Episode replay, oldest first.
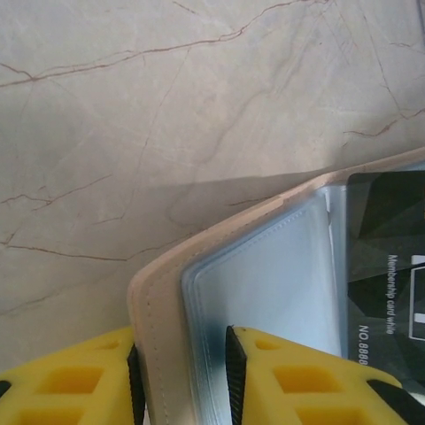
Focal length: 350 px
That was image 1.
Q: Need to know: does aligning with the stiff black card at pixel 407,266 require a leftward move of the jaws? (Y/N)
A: N.
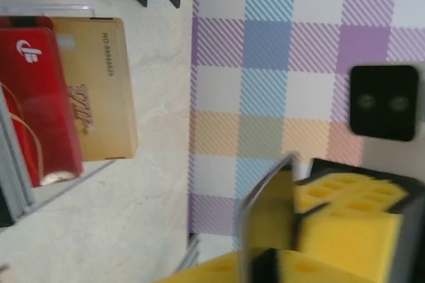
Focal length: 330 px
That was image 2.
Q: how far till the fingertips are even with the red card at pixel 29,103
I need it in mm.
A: Approximately 91 mm.
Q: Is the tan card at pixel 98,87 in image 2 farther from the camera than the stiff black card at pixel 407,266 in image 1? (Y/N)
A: Y.
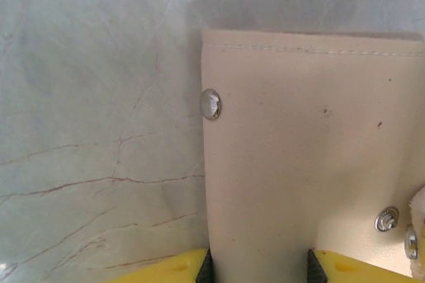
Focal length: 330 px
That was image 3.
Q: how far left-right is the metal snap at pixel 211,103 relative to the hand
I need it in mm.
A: 11 mm left.
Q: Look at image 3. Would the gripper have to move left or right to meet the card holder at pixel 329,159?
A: Right.
